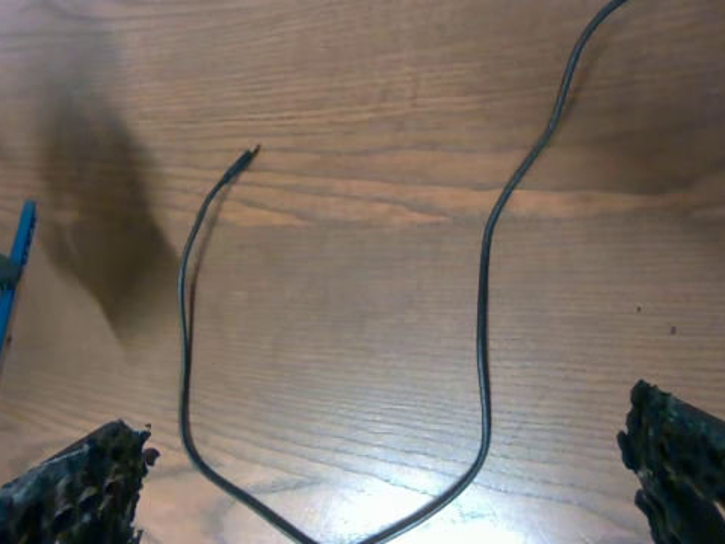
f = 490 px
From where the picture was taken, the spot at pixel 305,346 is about 349 millimetres away.
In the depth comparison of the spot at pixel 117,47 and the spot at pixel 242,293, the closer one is the spot at pixel 242,293.
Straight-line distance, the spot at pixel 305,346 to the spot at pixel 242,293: 68 millimetres.
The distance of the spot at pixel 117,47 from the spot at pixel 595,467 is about 521 millimetres.
